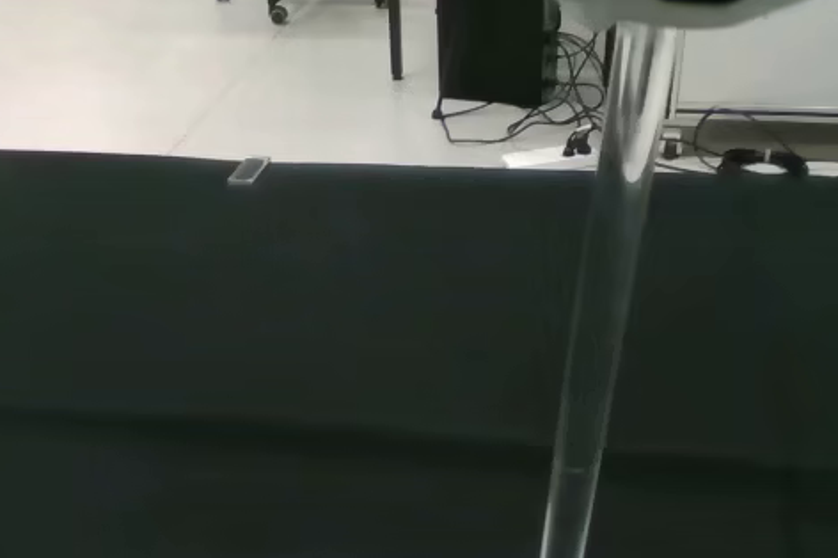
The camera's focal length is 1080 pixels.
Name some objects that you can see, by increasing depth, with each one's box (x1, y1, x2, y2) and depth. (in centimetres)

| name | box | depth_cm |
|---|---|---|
| black cable | [717, 147, 810, 178] | 268.8 |
| black cable | [435, 32, 605, 144] | 308.8 |

